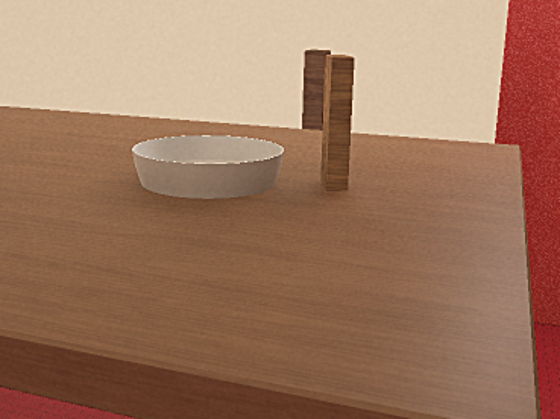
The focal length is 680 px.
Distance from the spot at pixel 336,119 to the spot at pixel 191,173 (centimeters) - 12.8 cm
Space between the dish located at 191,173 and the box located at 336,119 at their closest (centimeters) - 3.4 cm
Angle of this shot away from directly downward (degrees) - 74 deg
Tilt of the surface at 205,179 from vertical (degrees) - 13 deg
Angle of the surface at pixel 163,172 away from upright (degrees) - 11 deg
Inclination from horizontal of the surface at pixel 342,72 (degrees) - 90 deg
